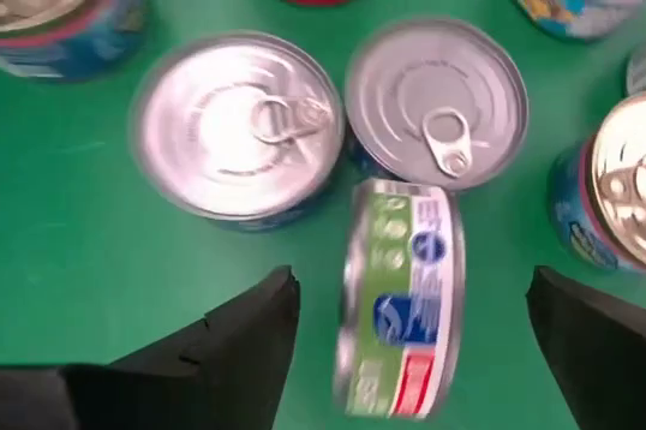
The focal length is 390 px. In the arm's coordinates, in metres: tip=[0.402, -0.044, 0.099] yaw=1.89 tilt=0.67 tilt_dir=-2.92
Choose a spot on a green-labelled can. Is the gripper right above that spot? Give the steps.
Green-labelled can: pixel (400, 315)
Where the gripper would land: (410, 290)
Offset right in the picture ≈ -0.003 m
Offset up in the picture ≈ -0.007 m
Picture right, in the arm's axes = (cos(yaw), sin(yaw)) = (cos(1.89), sin(1.89)) = (-0.314, 0.949)
Picture up, in the arm's axes = (-sin(yaw), cos(yaw)) = (-0.949, -0.314)
Move = offset right × picture right + offset up × picture up = -0.003 × (-0.314, 0.949) + (-0.007) × (-0.949, -0.314) = (0.008, -0.001) m
Target = tip + move = (0.402, -0.044) + (0.008, -0.001) = (0.410, -0.045) m
Length of the move = √(0.008² + (-0.001)²) = 0.008 m
Lined up (within 0.02 m)? 0.008 < 0.02, so yes
